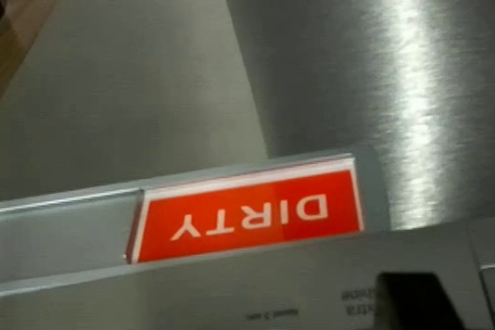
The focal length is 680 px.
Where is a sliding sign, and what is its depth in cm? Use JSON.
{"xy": [287, 204], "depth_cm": 23.6}
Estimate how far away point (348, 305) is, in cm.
18.9
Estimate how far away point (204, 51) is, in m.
0.349
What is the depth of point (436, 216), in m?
0.229
